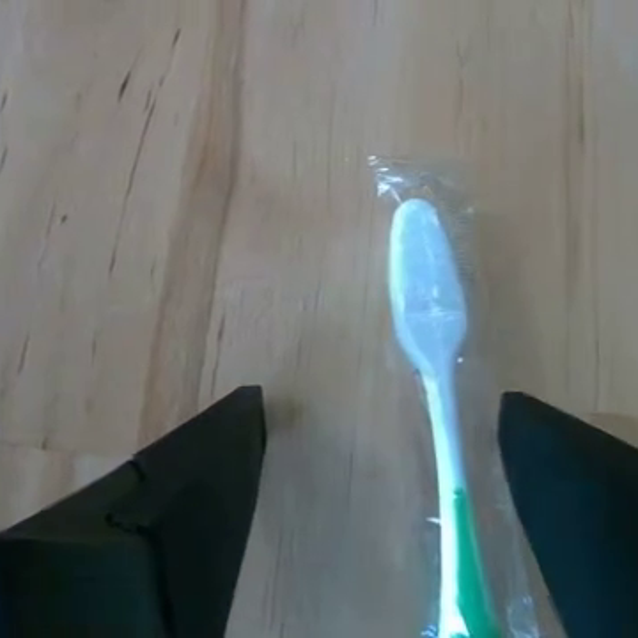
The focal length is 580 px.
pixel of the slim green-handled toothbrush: [435, 380]
